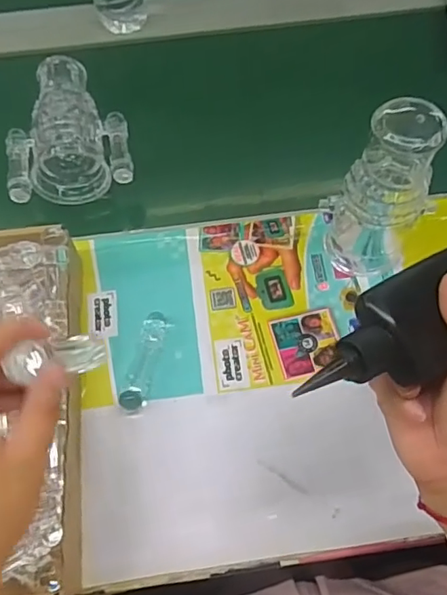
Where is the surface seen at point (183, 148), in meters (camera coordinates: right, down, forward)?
(-0.051, -0.190, 0.704)

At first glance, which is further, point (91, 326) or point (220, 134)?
point (220, 134)

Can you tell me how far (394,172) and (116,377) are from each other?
0.977ft

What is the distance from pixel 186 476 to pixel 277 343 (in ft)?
0.482

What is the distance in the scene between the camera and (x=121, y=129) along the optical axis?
612 millimetres

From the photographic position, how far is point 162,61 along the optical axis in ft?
2.272

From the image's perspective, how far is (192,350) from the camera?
19.89 inches

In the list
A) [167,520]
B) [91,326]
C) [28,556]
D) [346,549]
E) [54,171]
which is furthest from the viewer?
[54,171]

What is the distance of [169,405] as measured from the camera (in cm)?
48.4

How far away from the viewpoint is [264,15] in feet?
2.389

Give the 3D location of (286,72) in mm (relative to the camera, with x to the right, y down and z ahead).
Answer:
(74, -261, 641)

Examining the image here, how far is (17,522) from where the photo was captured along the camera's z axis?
26.2 cm

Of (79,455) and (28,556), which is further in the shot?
(79,455)

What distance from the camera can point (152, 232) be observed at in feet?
1.866

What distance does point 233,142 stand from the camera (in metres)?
0.676

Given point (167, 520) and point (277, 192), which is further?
point (277, 192)

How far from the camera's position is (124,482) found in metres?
0.468

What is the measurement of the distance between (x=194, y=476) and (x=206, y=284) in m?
0.183

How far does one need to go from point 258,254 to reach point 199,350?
11.9cm

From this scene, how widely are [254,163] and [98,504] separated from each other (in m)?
0.417

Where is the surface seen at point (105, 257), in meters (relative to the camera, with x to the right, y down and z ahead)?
(-0.120, -0.040, 0.556)

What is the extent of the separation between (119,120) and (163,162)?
98 millimetres

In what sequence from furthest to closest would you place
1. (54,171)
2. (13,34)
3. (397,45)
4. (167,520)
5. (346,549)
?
(13,34) > (397,45) > (54,171) > (167,520) > (346,549)
